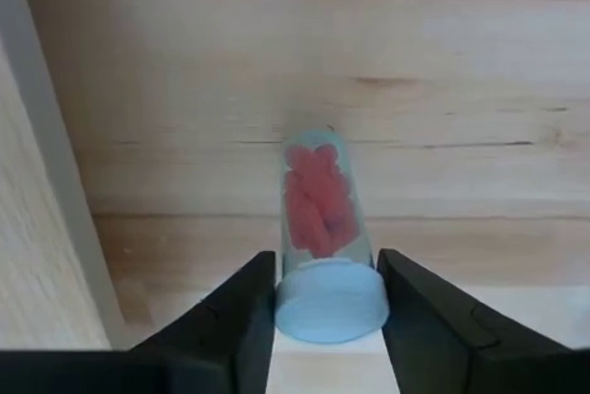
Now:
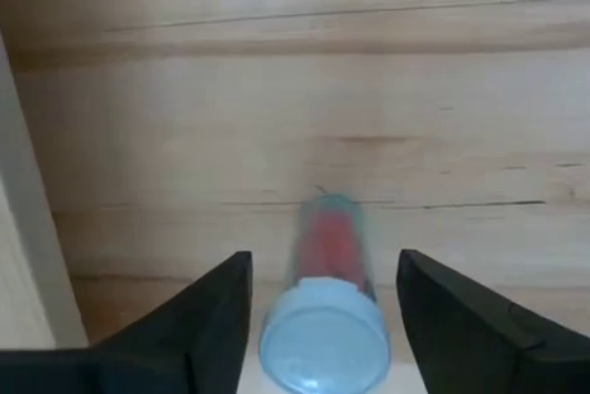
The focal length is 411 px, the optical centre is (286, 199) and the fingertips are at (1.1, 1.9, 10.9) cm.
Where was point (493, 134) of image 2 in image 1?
[493, 79]
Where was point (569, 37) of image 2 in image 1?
out of view
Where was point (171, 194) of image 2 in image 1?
[174, 132]
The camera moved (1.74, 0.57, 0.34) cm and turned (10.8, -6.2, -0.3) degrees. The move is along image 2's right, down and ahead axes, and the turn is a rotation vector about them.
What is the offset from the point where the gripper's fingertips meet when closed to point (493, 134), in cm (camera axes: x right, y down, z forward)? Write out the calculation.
Same point in image 1: (493, 79)
Lens distortion: small
With the camera's turn undone = (493, 79) rotated by (-10.8, 6.2, 0.3) degrees = (544, 156)
Disparity in x = 544 − 493 = 51 px
Pixels from centre = 544 − 286 = 258 px
Depth = (focal length × move right − pixels from centre × move ahead) ÷ disparity = (411 × 1.74 − 258 × 0.34) ÷ 51 = (715.14 − 87.72) ÷ 51 = 627.42 ÷ 51 = 12.3 cm
Right of the camera = (x − centre x) × depth ÷ focal length = (493 − 286) × 12.3 ÷ 411 = 6.2 cm
Down from the camera = (y − centre y) × depth ÷ focal length = (134 − 199) × 12.3 ÷ 411 = -1.9 cm
Offset = (right, down, depth) − fingertips = (6.2, -1.9, 12.3) − (1.1, 1.9, 10.9) = (5.1, -3.8, 1.4) cm
Is that point where the fingertips would close? no
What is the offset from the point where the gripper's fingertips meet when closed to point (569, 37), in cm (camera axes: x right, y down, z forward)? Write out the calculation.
Same point in image 1: out of view, so can't triangulate
Depth ≈ 10.9 cm
Right of the camera = (x − centre x) × depth ÷ focal length = (569 − 286) × 10.9 ÷ 411 = 7.5 cm
Down from the camera = (y − centre y) × depth ÷ focal length = (37 − 199) × 10.9 ÷ 411 = -4.3 cm
Offset = (right, down, depth) − fingertips = (7.5, -4.3, 10.9) − (1.1, 1.9, 10.9) = (6.4, -6.2, 0.0) cm
Is that point where the fingertips would close? no
